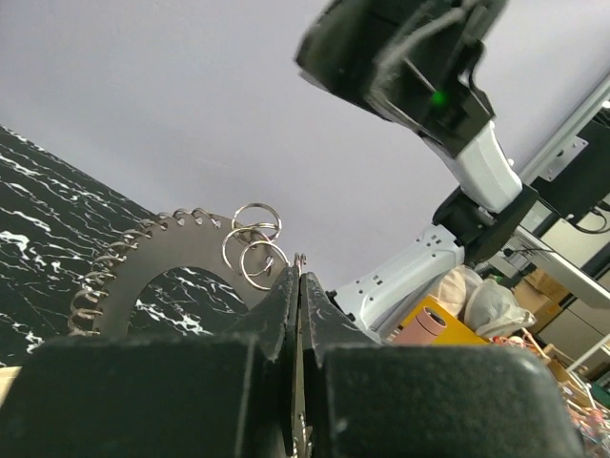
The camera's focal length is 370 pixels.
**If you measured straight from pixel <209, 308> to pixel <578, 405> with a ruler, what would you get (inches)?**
~130.4 inches

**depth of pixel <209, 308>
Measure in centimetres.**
Estimated at 61.0 centimetres.

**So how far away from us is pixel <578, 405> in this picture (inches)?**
109.3 inches.

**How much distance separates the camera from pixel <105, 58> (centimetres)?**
69.0 centimetres.

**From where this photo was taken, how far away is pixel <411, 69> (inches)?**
Approximately 7.8 inches.

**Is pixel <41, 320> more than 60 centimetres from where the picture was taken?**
No.

